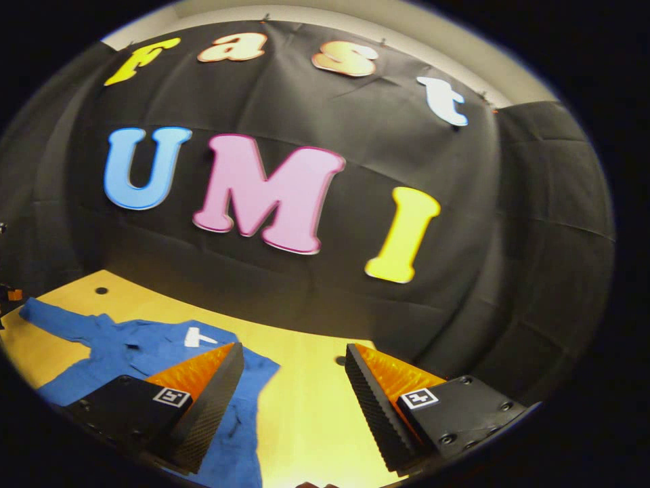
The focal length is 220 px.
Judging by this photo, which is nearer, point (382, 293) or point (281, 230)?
point (281, 230)

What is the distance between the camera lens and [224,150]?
47.8 centimetres

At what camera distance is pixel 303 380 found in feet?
1.521

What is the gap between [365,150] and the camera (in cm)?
56.1

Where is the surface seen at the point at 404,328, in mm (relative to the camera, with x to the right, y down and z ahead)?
(318, 360, 746)

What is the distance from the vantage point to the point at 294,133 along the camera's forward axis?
51.1cm

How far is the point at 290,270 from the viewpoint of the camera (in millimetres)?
610

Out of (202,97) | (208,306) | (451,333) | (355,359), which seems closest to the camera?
(355,359)

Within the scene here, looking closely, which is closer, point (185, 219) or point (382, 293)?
point (185, 219)

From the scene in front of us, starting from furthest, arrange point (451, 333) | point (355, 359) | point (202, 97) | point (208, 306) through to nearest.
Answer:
point (451, 333)
point (208, 306)
point (202, 97)
point (355, 359)

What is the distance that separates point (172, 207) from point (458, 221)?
92.3 centimetres

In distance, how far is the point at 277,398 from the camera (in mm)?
368

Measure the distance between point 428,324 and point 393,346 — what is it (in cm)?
17.4

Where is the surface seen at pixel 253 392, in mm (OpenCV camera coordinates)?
(-141, 370, 355)

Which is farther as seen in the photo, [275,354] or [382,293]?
[382,293]

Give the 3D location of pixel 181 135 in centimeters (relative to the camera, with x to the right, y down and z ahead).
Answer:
(-38.4, -35.2, 43.9)

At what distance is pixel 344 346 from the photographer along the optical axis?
0.685 m

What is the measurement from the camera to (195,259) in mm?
562

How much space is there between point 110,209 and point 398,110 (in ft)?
3.377

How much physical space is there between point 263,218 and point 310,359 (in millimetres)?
484

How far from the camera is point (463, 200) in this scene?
66.5 cm

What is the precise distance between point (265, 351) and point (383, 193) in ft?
2.012

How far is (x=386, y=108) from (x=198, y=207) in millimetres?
669
